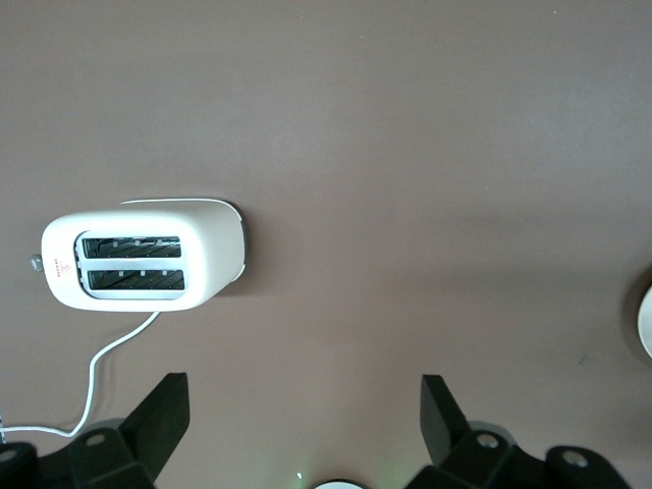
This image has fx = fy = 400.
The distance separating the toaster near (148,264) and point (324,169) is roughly 282 mm.
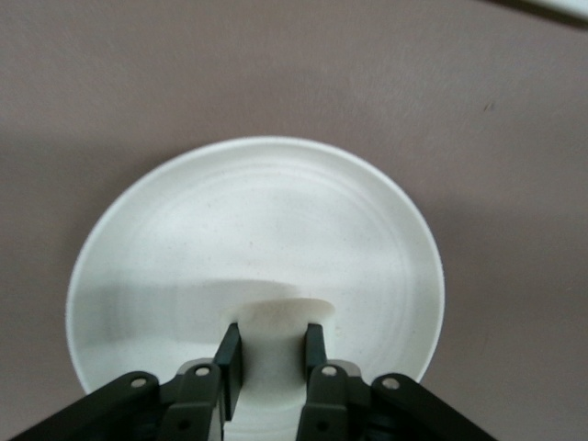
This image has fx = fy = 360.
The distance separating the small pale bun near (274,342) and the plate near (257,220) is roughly 63 mm.
